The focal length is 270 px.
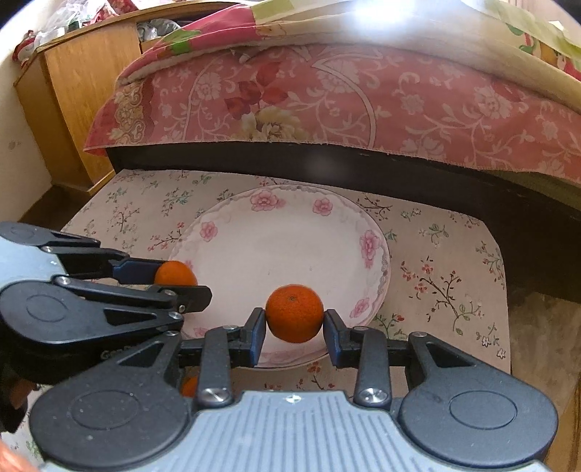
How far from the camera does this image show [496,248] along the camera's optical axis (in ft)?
0.75

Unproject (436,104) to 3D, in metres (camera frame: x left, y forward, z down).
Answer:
(-0.141, 0.211, -0.145)

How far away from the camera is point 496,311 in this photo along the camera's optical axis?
184mm

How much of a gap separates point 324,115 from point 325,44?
8.6cm

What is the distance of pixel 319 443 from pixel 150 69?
0.45m

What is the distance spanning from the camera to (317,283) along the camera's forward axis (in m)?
0.22

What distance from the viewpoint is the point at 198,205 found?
12.68 inches

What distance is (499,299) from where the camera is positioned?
191 millimetres

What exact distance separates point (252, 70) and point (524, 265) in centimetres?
43.0

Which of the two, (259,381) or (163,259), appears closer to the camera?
(259,381)

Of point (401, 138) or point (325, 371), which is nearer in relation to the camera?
point (325, 371)

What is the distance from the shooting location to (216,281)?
233mm

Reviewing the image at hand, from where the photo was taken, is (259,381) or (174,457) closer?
(174,457)

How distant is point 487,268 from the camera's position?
0.21 m

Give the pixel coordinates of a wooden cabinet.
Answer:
(72,90)

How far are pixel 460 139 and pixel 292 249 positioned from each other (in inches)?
7.98

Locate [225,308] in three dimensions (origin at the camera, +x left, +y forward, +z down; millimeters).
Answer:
(55, 213, 46)

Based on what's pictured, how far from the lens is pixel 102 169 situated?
27.35 inches
